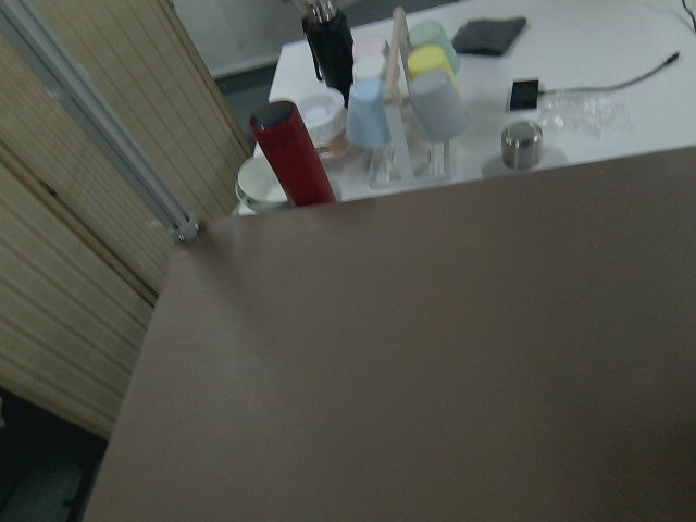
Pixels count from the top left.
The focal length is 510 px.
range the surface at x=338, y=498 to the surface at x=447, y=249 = 27.8cm
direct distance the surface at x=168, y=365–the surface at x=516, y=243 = 40.4cm
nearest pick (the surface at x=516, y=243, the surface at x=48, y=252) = the surface at x=516, y=243
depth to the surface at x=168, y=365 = 56.4cm
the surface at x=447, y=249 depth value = 56.0cm
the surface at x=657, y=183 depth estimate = 53.9cm
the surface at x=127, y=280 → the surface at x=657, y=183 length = 106.0cm
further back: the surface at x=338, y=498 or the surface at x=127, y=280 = the surface at x=127, y=280
